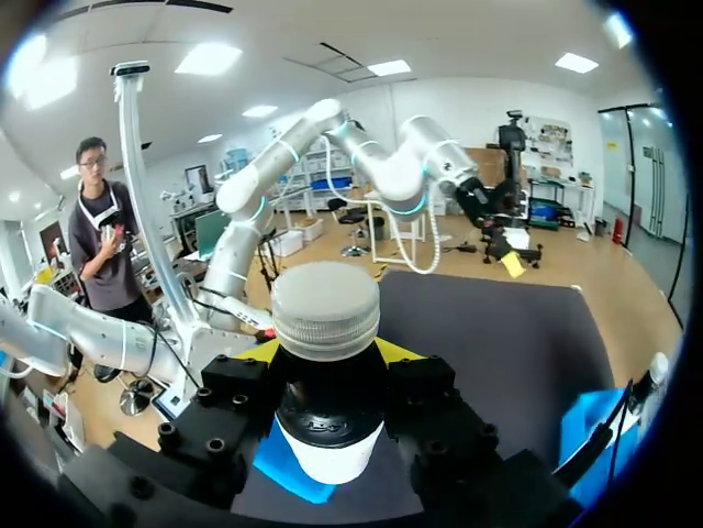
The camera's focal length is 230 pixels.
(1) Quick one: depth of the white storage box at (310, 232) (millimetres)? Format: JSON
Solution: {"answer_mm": 3241}
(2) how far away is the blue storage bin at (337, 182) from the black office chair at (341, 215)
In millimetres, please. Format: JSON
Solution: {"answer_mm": 1482}
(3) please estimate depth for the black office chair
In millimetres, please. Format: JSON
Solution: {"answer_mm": 3039}
